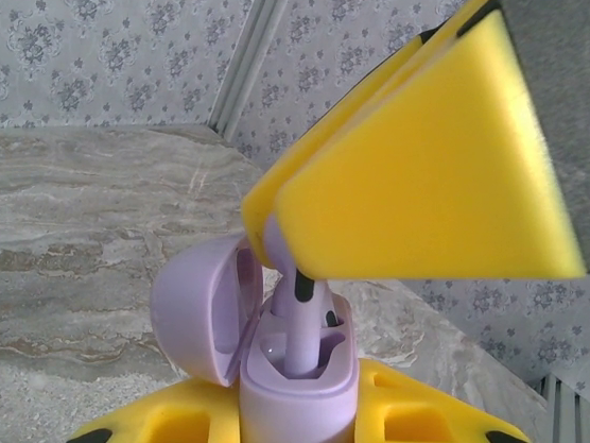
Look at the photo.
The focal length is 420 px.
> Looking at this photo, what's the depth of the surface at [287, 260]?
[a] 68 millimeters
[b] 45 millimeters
[a]
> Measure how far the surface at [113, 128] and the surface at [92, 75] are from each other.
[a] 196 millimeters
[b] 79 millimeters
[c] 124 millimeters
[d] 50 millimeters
[b]
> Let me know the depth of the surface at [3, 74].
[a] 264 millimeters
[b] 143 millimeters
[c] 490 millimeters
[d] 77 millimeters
[c]
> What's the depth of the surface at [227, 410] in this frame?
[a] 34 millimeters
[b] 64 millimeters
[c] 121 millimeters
[b]
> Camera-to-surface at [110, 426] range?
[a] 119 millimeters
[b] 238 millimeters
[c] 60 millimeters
[c]
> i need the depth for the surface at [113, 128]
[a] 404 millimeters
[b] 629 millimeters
[b]
